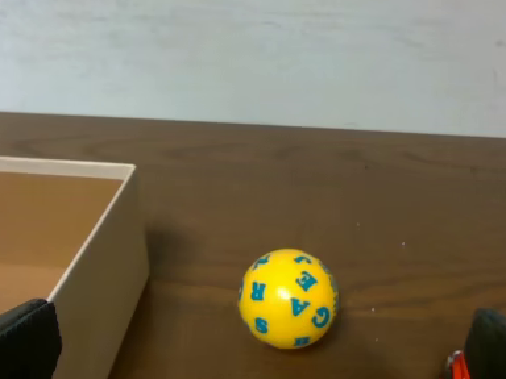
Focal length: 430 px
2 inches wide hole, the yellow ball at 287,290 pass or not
Nope.
